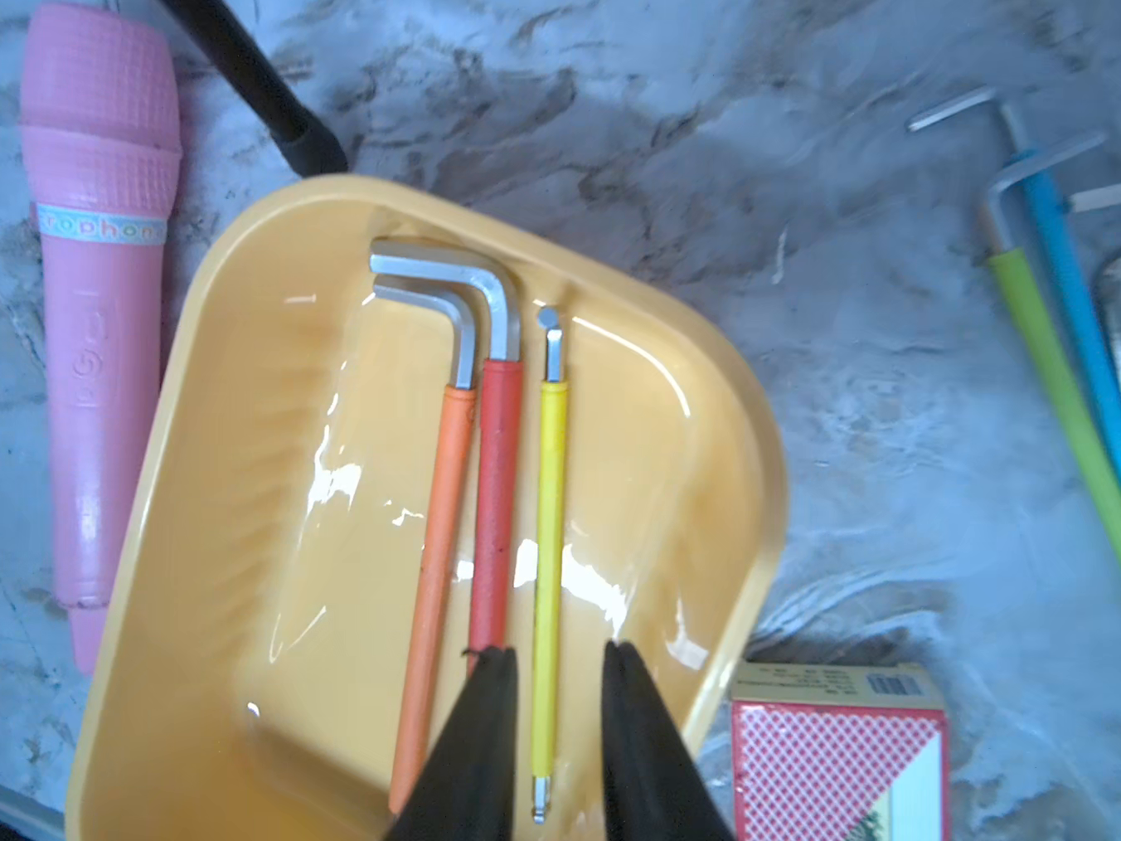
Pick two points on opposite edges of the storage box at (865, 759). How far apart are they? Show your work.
True span ~ 6.4 cm
Edge pixels: (733, 759), (948, 759)
Span in pixels = 948 - 733 = 215 px
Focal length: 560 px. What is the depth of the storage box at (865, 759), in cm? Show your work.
Distance from the camera = focal length * true span / span in pixels = 560 * 6.4 / 215 = 16.7 cm
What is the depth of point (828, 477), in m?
0.189
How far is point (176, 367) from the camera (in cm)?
15.0
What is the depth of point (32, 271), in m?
0.232
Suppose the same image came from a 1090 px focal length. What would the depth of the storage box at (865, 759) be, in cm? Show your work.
Distance from the camera = focal length * true span / span in pixels = 1090 * 6.4 / 215 = 32.4 cm
